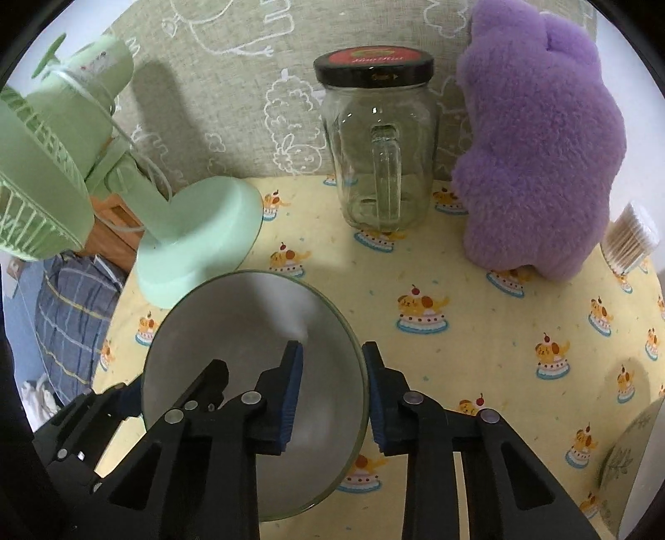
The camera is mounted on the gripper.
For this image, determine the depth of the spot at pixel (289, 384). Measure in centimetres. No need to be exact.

The camera is separated from the spot at pixel (289, 384) by 9 cm.

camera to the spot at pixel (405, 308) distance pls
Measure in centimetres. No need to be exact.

Looking through the camera, the spot at pixel (405, 308) is about 18 cm away.

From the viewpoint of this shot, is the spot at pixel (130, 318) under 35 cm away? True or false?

true

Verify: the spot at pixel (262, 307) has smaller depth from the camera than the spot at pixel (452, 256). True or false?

true

